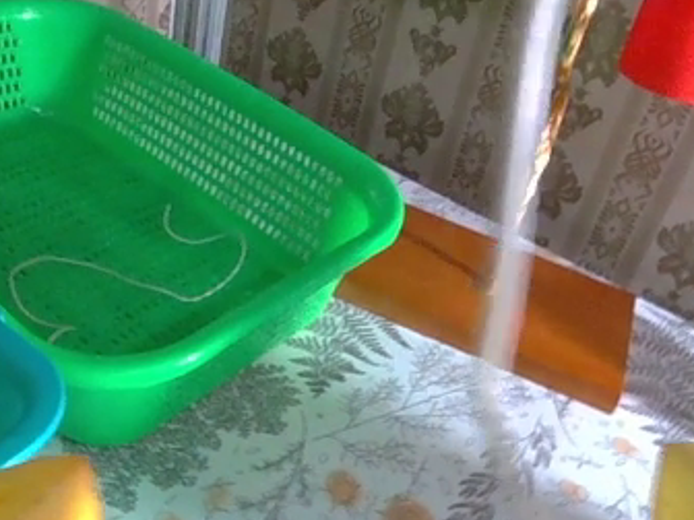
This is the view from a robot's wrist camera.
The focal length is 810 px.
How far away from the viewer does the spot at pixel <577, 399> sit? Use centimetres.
Around 53.4 cm.

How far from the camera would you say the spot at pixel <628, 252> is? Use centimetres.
Around 70.4 cm.

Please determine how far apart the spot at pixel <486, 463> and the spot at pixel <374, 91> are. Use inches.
That's roughly 16.2 in.

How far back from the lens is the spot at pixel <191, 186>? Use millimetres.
609 mm.

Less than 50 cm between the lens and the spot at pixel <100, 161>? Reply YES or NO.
NO

